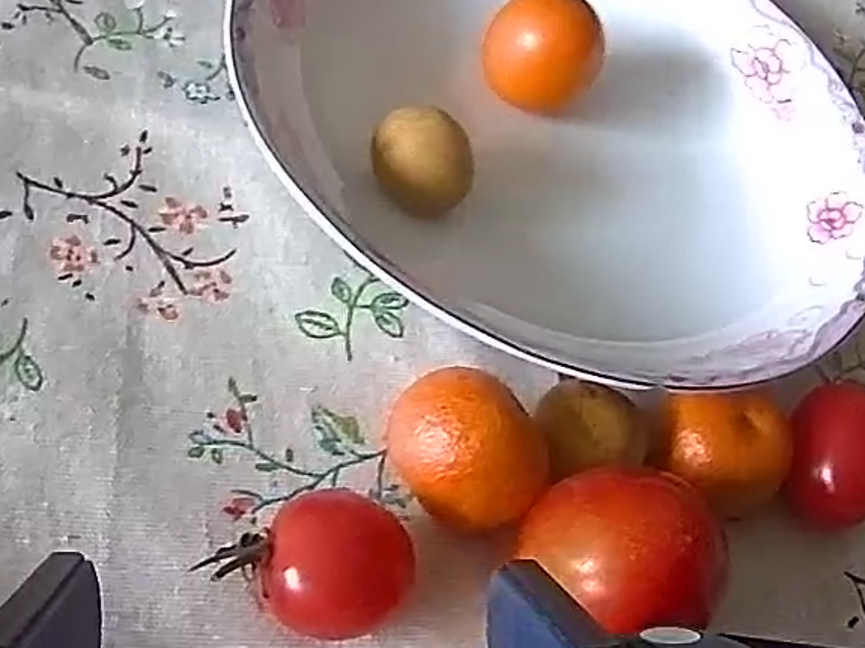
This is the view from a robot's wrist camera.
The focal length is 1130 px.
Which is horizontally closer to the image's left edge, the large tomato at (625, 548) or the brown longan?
the brown longan

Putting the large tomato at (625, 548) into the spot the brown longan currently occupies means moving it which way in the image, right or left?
left

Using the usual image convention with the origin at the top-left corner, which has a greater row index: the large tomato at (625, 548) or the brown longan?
the large tomato

